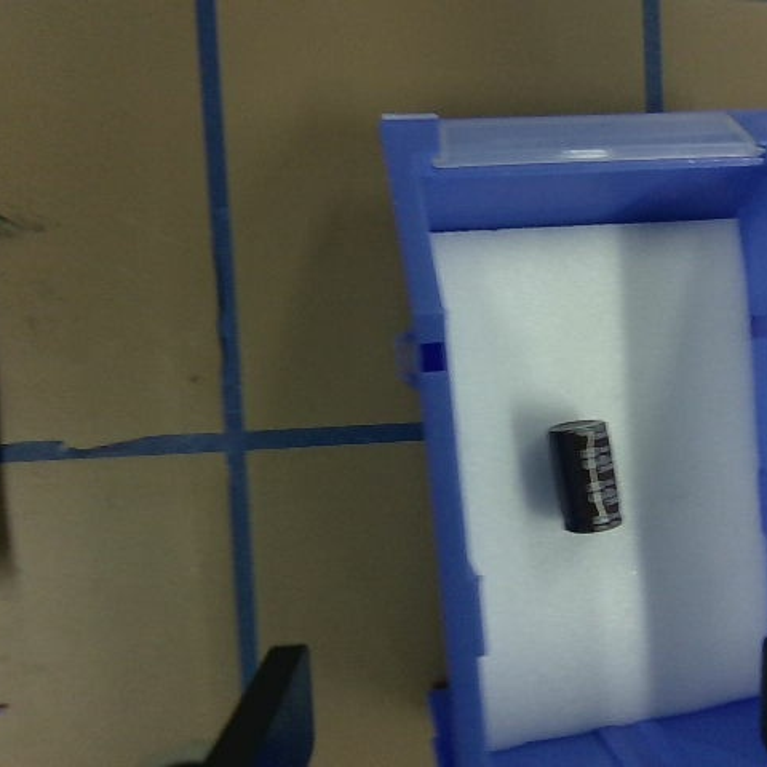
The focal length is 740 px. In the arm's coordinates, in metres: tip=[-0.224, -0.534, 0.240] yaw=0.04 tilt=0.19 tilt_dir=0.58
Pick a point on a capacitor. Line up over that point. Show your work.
Capacitor: at (579, 443)
Where the gripper would land: (455, 537)
Gap right in the picture ≈ 0.074 m
Gap up in the picture ≈ 0.028 m
Picture right, in the arm's axes = (cos(yaw), sin(yaw)) = (cos(0.04), sin(0.04)) = (0.999, 0.040)
Picture up, in the arm's axes = (-sin(yaw), cos(yaw)) = (-0.040, 0.999)
Move = gap right * picture right + gap up * picture up = 0.074 * (0.999, 0.040) + 0.028 * (-0.040, 0.999) = (0.073, 0.031) m
Goal = tip + move = (-0.224, -0.534) + (0.073, 0.031) = (-0.151, -0.503) m
Distance to move = sqrt(0.073^2 + 0.031^2) = 0.079 m
Lined up already (within 0.02 m)? 0.079 >= 0.02, so no
